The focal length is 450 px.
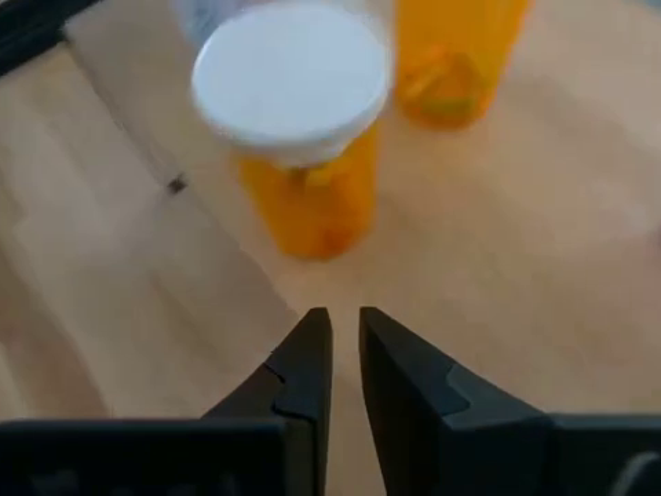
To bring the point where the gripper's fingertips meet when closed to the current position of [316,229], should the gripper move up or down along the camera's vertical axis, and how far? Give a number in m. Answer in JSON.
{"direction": "up", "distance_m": 0.025}

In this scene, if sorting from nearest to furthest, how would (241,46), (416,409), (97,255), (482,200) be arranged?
(416,409), (241,46), (482,200), (97,255)

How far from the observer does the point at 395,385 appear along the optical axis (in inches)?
2.95

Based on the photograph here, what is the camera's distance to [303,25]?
0.311ft

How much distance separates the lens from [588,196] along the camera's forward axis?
0.502ft

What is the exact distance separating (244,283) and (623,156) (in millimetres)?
223

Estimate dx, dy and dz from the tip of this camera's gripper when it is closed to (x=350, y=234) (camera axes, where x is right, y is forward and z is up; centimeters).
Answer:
(0.1, 3.5, 2.3)

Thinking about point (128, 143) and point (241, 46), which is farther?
point (128, 143)

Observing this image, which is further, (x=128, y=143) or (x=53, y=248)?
(x=128, y=143)

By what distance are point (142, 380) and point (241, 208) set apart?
177 millimetres

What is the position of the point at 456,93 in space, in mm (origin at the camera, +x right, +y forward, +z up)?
(44, 158, 54)

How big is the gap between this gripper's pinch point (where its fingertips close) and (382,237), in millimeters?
50

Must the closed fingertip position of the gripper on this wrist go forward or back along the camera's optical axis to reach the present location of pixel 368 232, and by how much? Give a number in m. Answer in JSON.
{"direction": "forward", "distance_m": 0.043}

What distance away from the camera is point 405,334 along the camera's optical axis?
0.089m

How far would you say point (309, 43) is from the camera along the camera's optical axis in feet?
0.306

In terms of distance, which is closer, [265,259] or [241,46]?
[241,46]

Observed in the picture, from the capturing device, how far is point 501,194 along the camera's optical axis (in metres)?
0.155

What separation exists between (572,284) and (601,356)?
22mm

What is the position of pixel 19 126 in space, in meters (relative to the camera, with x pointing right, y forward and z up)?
(-0.276, 0.381, 0.108)

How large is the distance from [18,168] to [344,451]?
342 mm

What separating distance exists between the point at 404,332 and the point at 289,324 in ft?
0.677

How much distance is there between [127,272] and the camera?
0.313 m

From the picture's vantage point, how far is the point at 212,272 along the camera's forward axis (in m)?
0.309

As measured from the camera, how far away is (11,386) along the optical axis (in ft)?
0.923

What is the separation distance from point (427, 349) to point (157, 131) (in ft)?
0.484

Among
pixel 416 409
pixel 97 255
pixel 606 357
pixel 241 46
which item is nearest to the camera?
pixel 416 409

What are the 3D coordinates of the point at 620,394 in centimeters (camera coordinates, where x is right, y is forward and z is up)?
(8.0, 12.6, -4.1)
